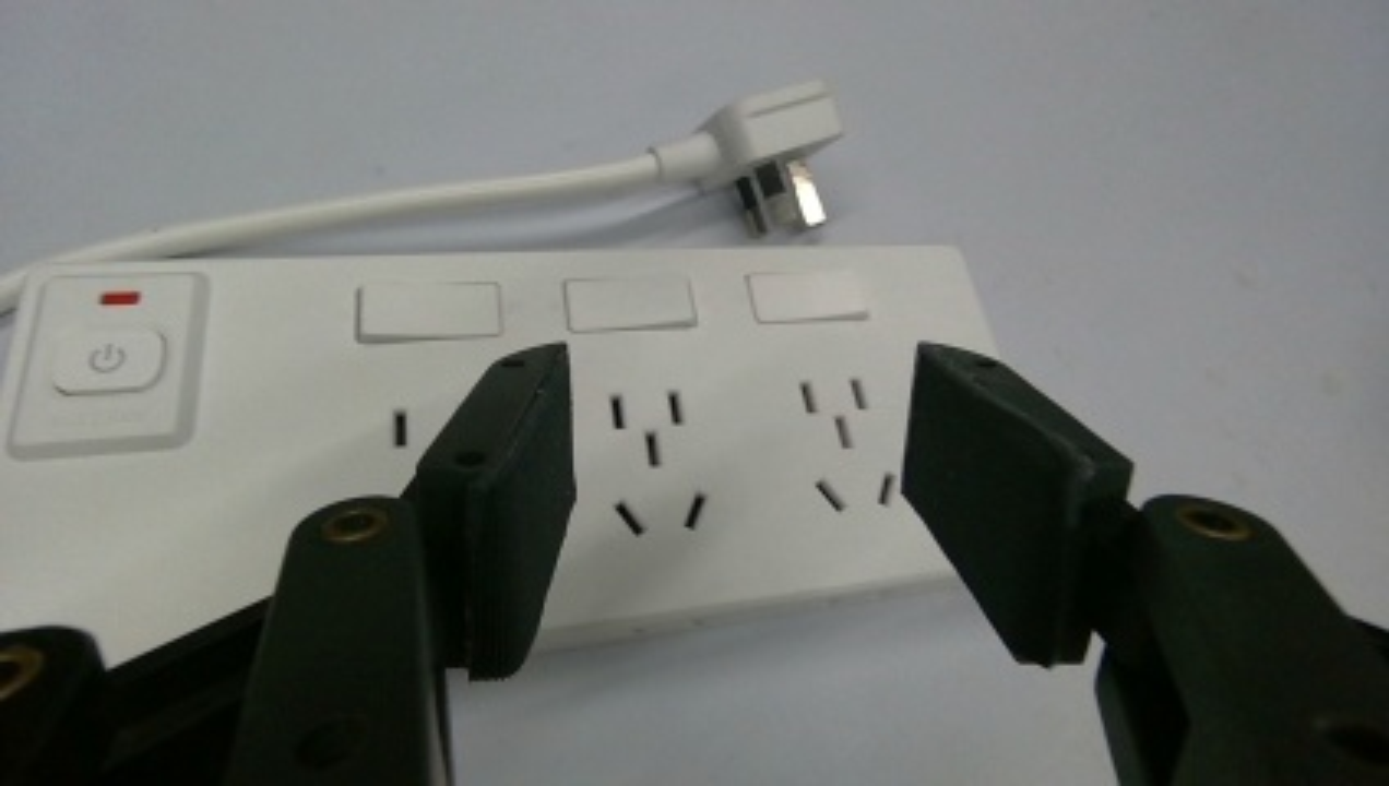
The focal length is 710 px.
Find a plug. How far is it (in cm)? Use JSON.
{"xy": [748, 149], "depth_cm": 18.3}
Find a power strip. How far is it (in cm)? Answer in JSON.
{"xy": [234, 388], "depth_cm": 13.9}
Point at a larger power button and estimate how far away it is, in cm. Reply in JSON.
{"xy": [109, 361], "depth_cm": 13.4}
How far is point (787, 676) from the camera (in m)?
0.161
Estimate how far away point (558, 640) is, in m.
0.140
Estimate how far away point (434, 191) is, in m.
0.173
